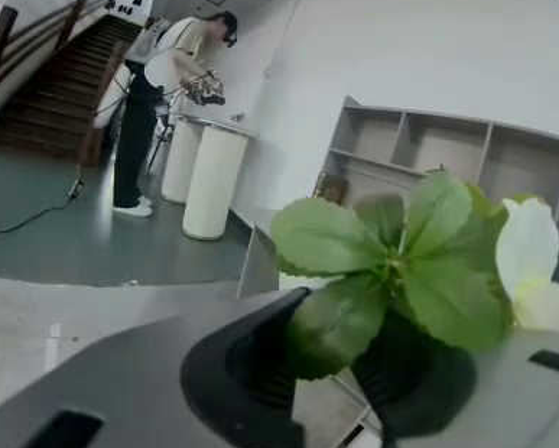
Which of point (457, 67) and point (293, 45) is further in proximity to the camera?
point (293, 45)

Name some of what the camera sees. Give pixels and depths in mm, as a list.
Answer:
- flowers (426, 257): 78 mm

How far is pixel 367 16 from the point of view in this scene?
0.859 m

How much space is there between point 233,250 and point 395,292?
1.379 m

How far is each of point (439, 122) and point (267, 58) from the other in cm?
172.1

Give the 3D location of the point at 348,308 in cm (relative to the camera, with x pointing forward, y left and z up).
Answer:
(8.8, -2.8, -3.6)

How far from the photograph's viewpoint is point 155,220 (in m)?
1.467

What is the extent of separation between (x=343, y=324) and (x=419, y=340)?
3.2 centimetres

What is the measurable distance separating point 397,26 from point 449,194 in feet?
4.213

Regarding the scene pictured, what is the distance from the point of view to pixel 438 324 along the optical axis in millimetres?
67

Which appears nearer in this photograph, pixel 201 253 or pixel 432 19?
pixel 432 19

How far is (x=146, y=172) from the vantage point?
8.019 feet

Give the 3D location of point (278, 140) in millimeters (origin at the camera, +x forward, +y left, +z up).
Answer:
(1443, 21, 572)

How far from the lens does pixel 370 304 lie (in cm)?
8.7

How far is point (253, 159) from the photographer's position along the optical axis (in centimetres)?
168.2

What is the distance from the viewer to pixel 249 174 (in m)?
1.712

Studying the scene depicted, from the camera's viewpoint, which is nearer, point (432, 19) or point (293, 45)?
point (432, 19)

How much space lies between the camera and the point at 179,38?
112.4cm
